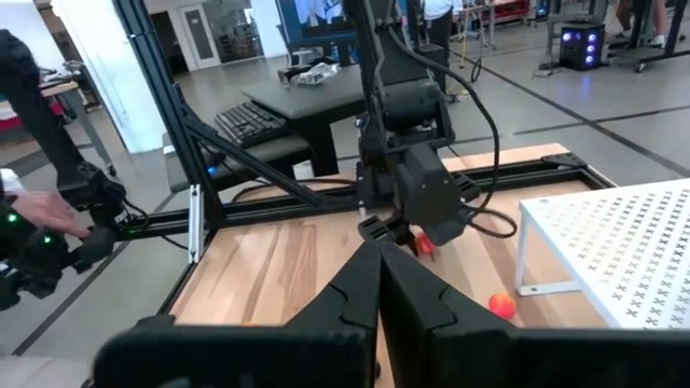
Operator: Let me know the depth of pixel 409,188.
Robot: 37.6cm
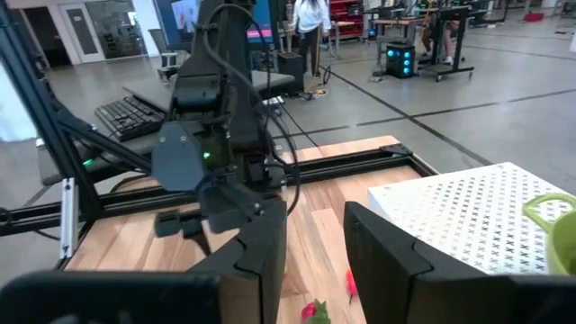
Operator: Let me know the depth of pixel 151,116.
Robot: 91.6cm
